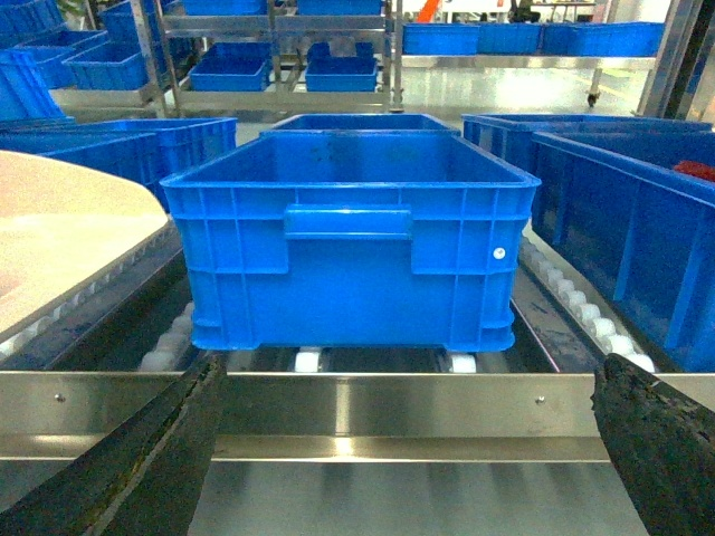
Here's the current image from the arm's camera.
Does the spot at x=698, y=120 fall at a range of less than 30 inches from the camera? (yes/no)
No.
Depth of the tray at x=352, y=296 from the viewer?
16.0 inches.
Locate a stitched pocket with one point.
Not in view.
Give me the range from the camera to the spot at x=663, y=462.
3.1 inches.
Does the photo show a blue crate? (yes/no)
Yes.
